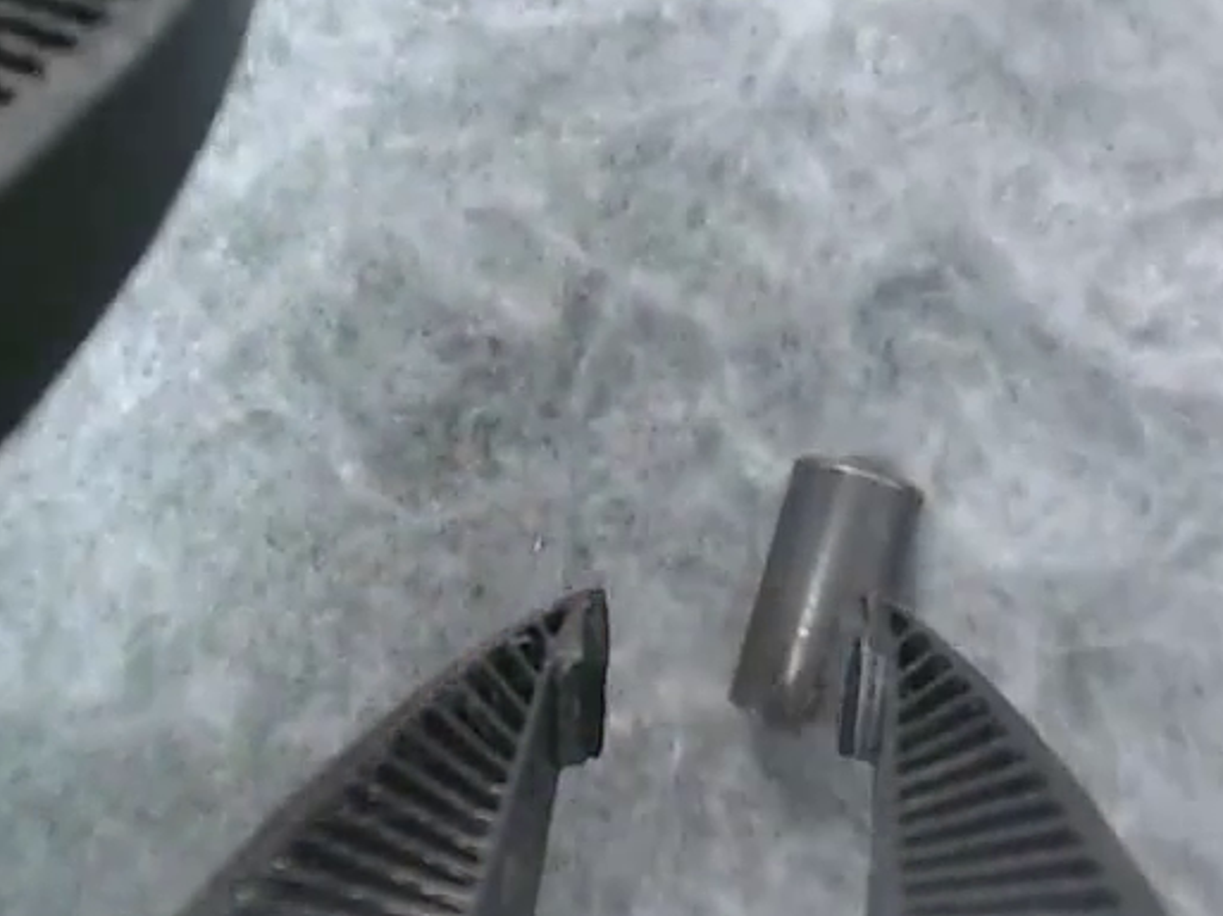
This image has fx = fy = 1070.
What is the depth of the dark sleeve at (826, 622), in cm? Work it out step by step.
Physical size ≈ 3.9 cm
Opposite edges: (797, 727), (871, 465)
Size in pixels = √((871 − 797)² + (727 − 465)²) = 272 px
Depth = focal length × physical size ÷ size in pixels = 1070 × 3.9 ÷ 272 = 15.3 cm
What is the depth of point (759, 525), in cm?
15.8
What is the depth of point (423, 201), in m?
0.166
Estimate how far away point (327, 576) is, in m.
0.162
